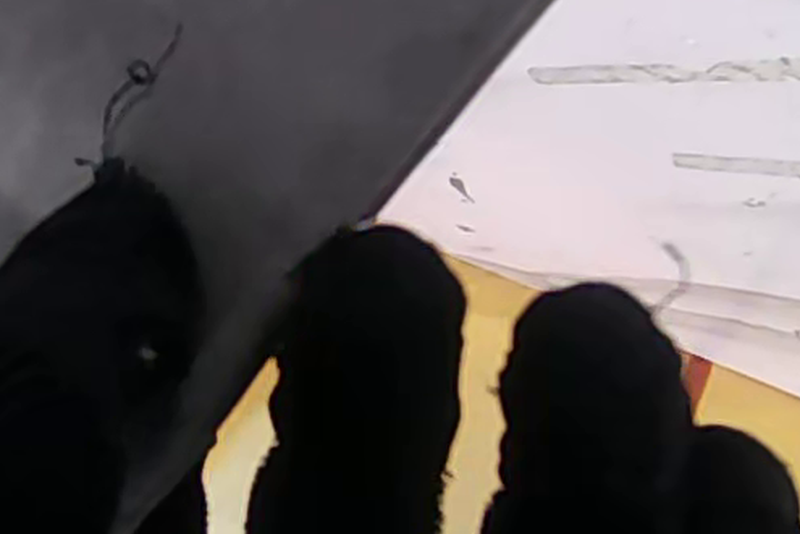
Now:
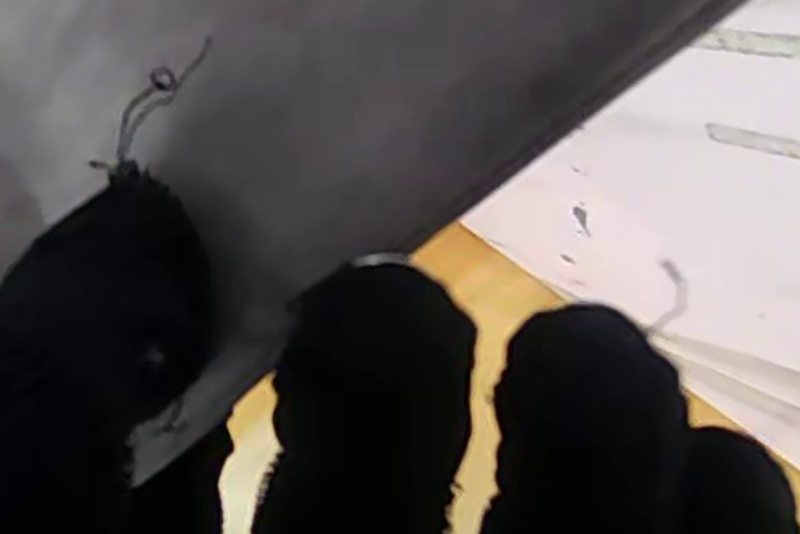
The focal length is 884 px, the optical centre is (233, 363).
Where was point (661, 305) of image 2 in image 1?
[560, 252]
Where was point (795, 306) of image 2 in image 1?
[678, 223]
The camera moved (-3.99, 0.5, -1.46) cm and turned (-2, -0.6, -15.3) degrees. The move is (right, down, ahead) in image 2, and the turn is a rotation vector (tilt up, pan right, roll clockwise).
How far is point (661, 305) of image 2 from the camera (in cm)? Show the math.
Same point in image 1: (560, 252)
Lens distortion: small
Corrected for the turn = (560, 252) rotated by (2, 0.6, 15.3) degrees = (594, 313)
Parallax in x = 594 - 661 = -67 px
Pixels from centre = 594 - 233 = 361 px
Depth = (focal length * move right - pixels from centre * move ahead) / parallax = (884 * (-3.99) - 361 * (-1.46)) / (-67) = (-3527.16 - (-527.06)) / (-67) = -3000.1 / (-67) = 44.8 cm
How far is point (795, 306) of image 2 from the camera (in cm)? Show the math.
Same point in image 1: (678, 223)
Lens distortion: small
Corrected for the turn = (678, 223) rotated by (2, 0.6, 15.3) degrees = (717, 316)
Parallax in x = 717 - 795 = -78 px
Pixels from centre = 717 - 233 = 484 px
Depth = (focal length * move right - pixels from centre * move ahead) / parallax = (884 * (-3.99) - 484 * (-1.46)) / (-78) = (-3527.16 - (-706.64)) / (-78) = -2820.52 / (-78) = 36.2 cm
